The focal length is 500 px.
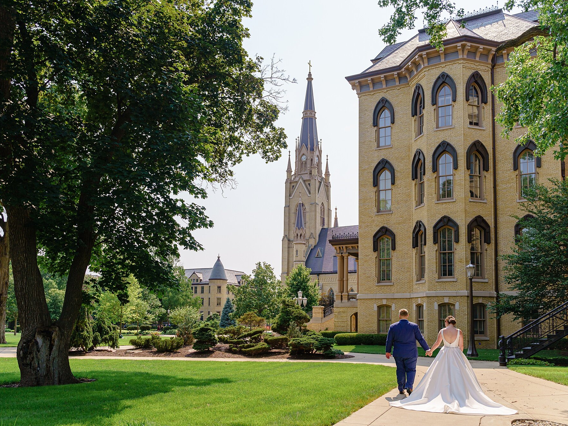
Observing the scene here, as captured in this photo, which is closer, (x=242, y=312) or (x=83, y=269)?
(x=83, y=269)

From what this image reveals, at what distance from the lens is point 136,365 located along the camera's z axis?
17.6 metres

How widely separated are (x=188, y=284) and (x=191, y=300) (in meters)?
3.18

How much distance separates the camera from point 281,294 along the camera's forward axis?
57043 mm

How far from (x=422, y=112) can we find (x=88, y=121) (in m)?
20.2

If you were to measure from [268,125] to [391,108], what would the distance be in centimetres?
1434

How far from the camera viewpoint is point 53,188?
36.0 ft

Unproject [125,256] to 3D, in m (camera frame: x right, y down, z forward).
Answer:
(-4.33, 1.20, 13.64)

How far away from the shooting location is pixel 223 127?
1809cm

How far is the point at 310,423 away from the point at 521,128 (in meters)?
25.4

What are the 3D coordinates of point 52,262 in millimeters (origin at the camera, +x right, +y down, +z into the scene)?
(-6828, 1461, 14652)

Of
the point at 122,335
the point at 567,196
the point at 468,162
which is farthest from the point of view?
the point at 122,335

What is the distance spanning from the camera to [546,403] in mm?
9484

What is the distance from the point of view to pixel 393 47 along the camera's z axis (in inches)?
1420

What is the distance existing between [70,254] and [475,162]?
73.3ft

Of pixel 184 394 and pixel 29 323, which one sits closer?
pixel 184 394

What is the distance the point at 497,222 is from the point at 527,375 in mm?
14415

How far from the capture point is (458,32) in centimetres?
2839

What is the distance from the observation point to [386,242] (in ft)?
101

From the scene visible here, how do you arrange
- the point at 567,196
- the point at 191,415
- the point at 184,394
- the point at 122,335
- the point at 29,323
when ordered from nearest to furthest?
the point at 191,415 < the point at 184,394 < the point at 29,323 < the point at 567,196 < the point at 122,335

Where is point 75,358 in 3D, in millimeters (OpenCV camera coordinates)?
(-8781, 6115, 20978)

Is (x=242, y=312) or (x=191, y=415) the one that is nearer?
(x=191, y=415)

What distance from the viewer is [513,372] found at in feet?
51.0
